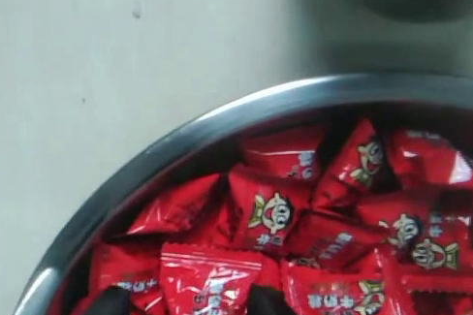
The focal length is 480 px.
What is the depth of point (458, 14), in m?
0.164
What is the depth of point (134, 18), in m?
0.166
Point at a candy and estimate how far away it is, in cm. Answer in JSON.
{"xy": [284, 154], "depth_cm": 15.1}
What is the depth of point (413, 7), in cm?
13.4
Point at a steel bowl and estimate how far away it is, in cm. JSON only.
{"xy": [458, 107], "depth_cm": 13.4}
